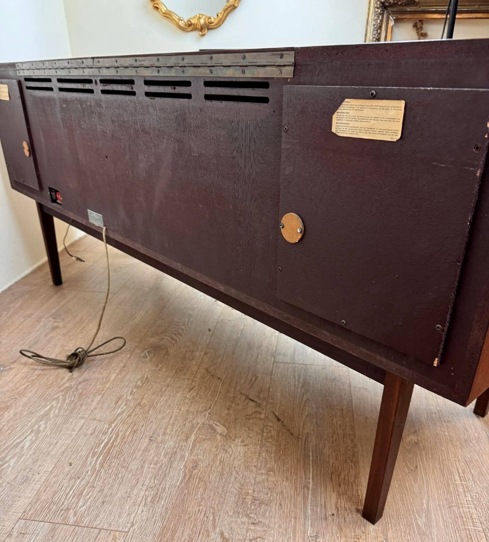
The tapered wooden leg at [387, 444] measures 39 mm across.
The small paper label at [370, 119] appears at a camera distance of 822 mm.
